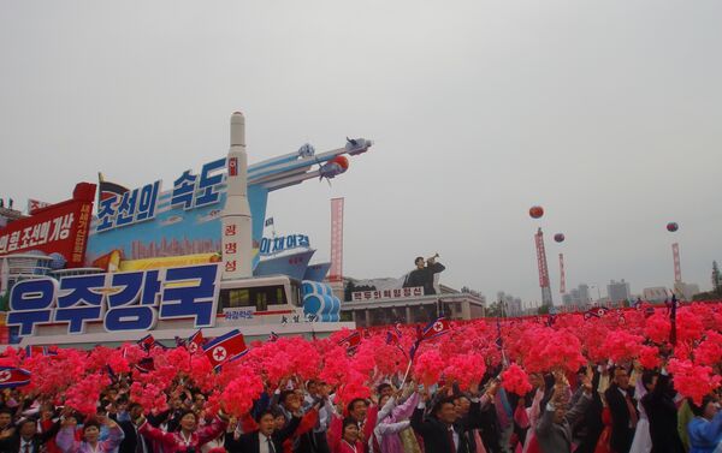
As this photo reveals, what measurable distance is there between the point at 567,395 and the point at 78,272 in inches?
1615

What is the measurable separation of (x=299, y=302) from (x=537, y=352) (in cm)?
2105

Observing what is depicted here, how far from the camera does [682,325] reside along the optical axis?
26.9ft

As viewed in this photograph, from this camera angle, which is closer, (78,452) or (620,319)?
(78,452)

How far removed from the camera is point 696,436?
16.1 ft

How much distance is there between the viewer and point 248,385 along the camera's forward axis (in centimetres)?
561

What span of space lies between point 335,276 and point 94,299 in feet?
79.1

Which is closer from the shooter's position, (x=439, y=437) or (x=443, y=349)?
(x=439, y=437)

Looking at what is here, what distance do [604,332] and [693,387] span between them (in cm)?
590

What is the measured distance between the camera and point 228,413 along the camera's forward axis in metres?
5.70

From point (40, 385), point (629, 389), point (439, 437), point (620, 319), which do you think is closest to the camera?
point (439, 437)

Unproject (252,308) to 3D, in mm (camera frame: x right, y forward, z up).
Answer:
(-5039, 25906, -3786)

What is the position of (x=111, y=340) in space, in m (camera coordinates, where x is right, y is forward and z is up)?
(-11.71, 26.25, -5.36)

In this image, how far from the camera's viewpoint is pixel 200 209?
40938mm

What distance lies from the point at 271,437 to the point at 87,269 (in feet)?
127

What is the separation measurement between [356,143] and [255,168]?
315 inches

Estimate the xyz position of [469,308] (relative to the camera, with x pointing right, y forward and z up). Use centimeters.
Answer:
(1065, 5478, -801)

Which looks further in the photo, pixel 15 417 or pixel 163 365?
pixel 163 365

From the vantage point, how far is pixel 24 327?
27922mm

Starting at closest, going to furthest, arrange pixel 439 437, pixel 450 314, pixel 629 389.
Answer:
pixel 439 437, pixel 629 389, pixel 450 314

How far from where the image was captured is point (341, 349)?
28.6 feet

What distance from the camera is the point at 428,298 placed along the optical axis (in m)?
47.6

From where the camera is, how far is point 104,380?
281 inches
